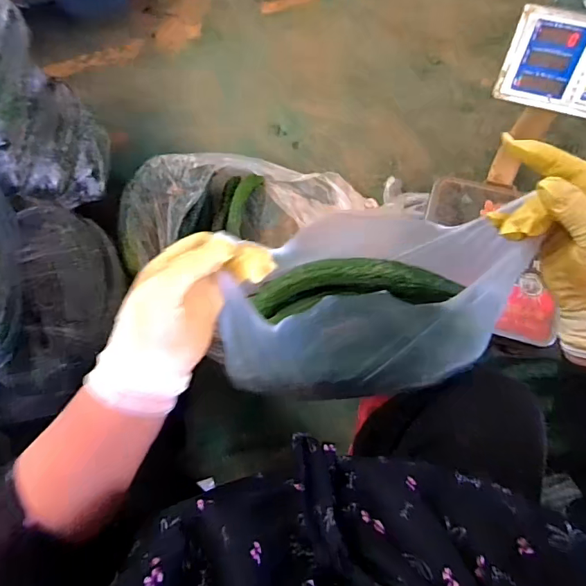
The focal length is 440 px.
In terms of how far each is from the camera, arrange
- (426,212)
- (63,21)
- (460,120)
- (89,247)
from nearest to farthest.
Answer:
(89,247) → (426,212) → (460,120) → (63,21)

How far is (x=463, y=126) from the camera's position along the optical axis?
1116mm

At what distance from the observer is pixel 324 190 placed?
3.498 ft

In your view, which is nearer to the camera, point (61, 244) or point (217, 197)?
point (61, 244)

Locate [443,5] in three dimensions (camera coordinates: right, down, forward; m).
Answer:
(0.446, -0.849, 1.290)

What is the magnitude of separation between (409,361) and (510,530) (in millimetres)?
234

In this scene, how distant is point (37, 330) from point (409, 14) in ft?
4.318

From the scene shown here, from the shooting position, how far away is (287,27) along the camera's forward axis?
1.255 m

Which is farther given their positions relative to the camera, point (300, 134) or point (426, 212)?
point (300, 134)

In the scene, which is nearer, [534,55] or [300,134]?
[534,55]

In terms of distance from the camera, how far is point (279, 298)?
23.55 inches

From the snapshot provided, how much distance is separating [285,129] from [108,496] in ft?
3.445

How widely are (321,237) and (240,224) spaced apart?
41.1cm

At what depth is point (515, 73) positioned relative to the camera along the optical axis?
2.531 ft

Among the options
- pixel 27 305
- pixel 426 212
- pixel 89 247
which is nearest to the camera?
pixel 27 305

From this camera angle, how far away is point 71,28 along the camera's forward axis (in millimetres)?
1281

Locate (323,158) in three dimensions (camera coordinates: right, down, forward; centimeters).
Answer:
(8.1, -35.4, 115.1)

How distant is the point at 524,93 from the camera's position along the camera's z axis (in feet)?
2.560

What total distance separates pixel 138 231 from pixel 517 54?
2.532 feet

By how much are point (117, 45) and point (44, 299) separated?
3.064 ft

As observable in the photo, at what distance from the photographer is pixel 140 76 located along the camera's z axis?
1.246 metres

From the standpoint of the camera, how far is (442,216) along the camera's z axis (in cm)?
97.5

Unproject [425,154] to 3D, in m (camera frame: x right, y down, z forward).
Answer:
(0.339, -0.354, 1.116)
